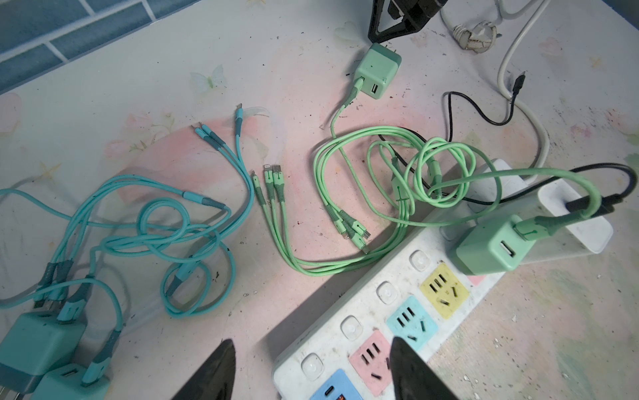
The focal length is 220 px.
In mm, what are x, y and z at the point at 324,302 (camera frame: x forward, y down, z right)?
(222, 78, 13)

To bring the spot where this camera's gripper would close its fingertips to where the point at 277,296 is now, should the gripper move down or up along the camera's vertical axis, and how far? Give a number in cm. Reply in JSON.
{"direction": "down", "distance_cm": 2.1}

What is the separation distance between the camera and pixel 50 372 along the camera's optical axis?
17.5cm

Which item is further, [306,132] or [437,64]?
[437,64]

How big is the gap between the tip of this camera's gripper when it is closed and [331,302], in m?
0.132

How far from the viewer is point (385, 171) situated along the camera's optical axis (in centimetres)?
26.0

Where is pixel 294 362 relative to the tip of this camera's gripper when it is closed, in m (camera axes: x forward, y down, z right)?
(0.086, 0.057, -0.012)

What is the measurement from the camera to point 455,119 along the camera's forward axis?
28.4 cm

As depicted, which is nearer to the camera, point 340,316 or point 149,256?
point 340,316

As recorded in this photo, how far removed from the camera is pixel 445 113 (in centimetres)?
28.5

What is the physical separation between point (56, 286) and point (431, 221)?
34.4cm

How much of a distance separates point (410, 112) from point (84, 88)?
1.294 ft

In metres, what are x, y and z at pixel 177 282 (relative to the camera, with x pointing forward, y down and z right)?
(0.211, 0.055, -0.125)

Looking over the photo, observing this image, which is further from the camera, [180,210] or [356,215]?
[356,215]

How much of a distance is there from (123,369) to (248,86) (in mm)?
303

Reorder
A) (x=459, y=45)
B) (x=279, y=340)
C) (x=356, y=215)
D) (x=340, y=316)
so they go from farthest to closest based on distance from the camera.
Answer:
(x=459, y=45) → (x=356, y=215) → (x=279, y=340) → (x=340, y=316)

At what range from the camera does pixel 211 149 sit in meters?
0.255

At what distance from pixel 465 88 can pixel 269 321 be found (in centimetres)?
36.2

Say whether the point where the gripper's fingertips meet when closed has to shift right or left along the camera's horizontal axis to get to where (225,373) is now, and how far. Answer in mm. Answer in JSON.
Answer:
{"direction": "left", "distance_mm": 30}

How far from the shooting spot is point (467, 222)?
21.7 cm

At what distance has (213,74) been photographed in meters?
0.280

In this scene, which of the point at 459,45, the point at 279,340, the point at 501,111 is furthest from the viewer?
the point at 459,45

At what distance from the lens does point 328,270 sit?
0.227 meters

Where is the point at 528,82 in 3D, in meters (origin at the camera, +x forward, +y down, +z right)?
(0.306, -0.174, 0.296)

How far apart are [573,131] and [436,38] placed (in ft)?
0.688

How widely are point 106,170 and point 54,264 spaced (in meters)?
0.096

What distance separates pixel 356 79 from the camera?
0.268 meters
